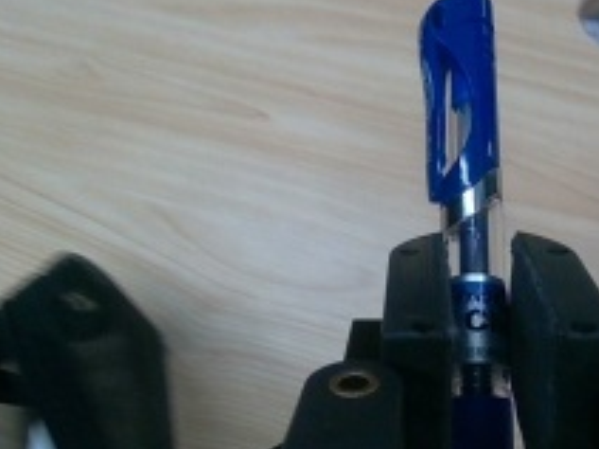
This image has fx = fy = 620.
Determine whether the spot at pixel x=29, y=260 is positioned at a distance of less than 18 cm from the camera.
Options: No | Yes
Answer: No
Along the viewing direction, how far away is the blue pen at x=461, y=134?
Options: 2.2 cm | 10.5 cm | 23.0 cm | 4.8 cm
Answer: 10.5 cm
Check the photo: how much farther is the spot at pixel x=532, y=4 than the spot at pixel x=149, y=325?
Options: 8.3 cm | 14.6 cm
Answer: 8.3 cm
